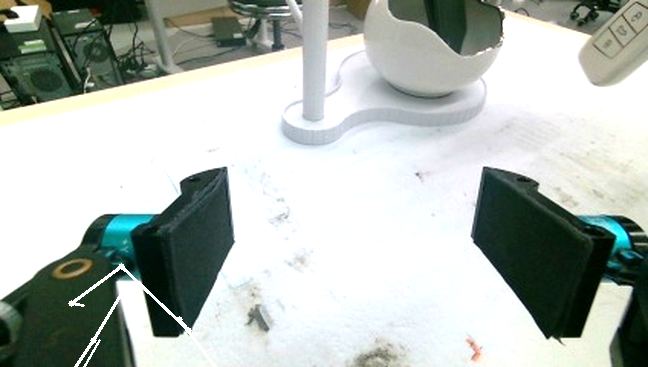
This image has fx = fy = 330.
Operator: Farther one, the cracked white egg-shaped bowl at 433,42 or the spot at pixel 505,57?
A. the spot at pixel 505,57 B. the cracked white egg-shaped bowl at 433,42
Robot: A
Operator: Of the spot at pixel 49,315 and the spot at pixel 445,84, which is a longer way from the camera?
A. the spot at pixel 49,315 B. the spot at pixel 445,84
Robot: B
